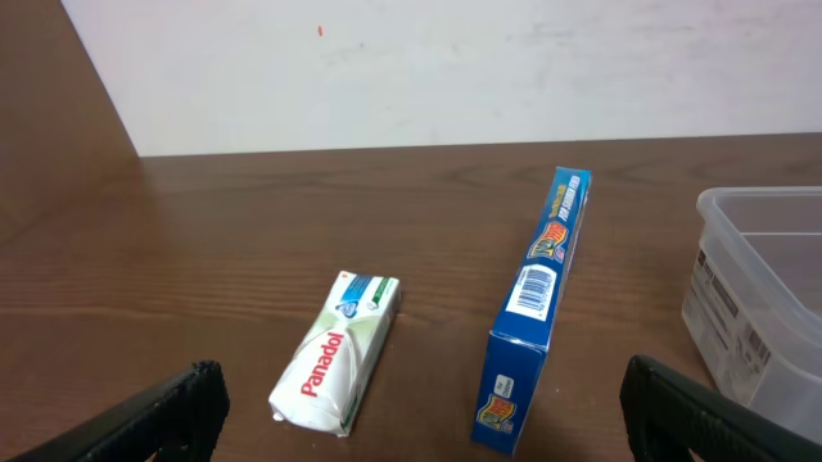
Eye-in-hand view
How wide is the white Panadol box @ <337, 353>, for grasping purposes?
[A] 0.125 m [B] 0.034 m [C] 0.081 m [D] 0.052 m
D
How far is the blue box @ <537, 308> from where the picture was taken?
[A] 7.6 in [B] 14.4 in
A
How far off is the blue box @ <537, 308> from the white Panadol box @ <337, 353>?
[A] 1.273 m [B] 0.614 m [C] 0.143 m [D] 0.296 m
C
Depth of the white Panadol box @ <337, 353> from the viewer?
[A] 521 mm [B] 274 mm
B
